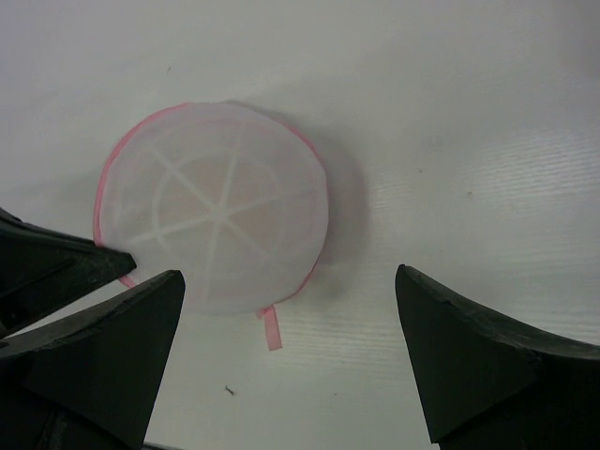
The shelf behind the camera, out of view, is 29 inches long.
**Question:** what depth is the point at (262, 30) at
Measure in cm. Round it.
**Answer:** Estimated at 35 cm.

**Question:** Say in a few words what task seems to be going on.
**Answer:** picking up or handling a round, lid-like item

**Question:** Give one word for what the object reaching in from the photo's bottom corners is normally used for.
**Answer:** gripping

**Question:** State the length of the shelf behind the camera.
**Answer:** 29 inches

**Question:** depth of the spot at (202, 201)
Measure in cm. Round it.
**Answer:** It's 26 cm away.

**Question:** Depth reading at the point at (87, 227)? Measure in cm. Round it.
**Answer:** Estimated at 46 cm.

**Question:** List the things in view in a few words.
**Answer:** translucent round lid-like item with pink edge and tab, black gripper fingers, pale surface

